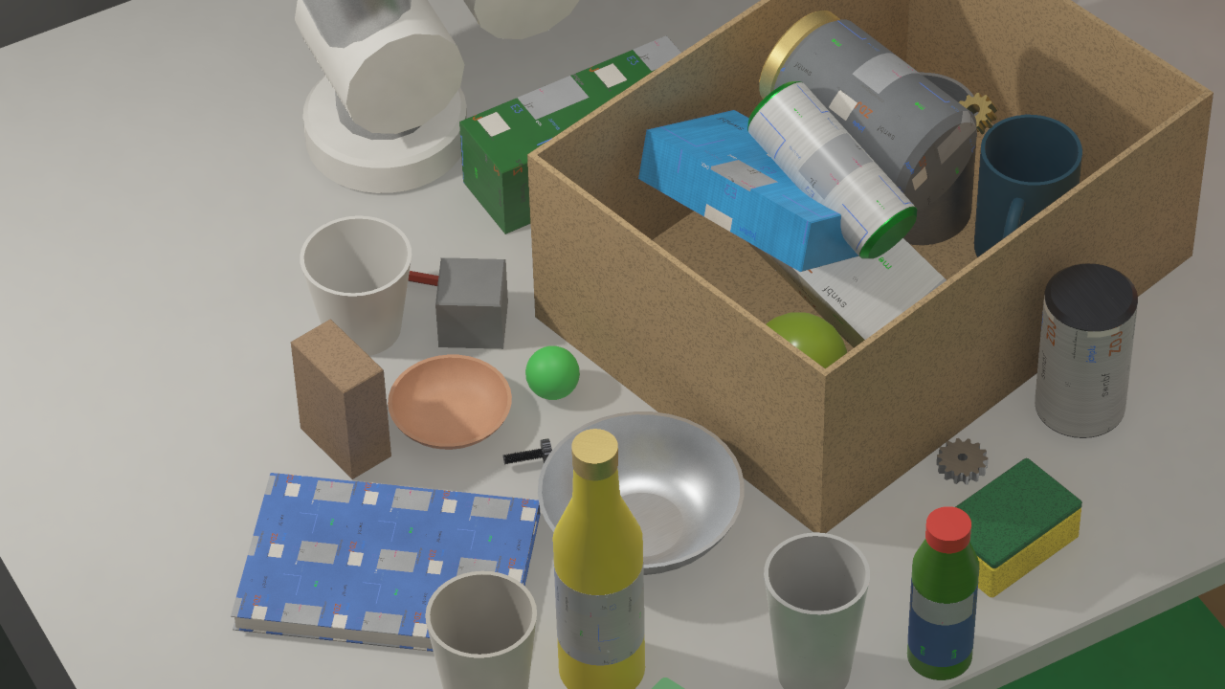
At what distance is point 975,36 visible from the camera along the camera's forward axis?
3.027 m

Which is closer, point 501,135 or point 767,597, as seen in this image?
point 767,597

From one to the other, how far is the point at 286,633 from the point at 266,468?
0.510 ft

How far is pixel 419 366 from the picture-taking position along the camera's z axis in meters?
2.883

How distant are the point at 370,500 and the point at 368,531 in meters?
0.029

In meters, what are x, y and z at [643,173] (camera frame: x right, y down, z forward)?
(0.023, -0.125, 2.885)

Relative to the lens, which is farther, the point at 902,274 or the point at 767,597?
the point at 902,274

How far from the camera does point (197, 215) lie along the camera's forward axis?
9.914ft

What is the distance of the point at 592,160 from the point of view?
287.3 centimetres

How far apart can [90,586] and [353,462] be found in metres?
0.208

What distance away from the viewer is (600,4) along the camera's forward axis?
125.11 inches

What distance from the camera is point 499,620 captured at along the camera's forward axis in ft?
8.734

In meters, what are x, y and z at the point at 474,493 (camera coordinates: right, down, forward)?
(-0.099, 0.107, 2.825)

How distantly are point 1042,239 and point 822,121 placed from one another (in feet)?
0.584

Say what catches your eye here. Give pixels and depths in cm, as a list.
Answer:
- box [341, 398]: 277.5 cm
- bowl [450, 401]: 288.1 cm

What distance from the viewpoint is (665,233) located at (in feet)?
9.827

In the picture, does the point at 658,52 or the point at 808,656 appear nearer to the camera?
the point at 808,656

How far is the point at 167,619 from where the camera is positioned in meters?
2.751
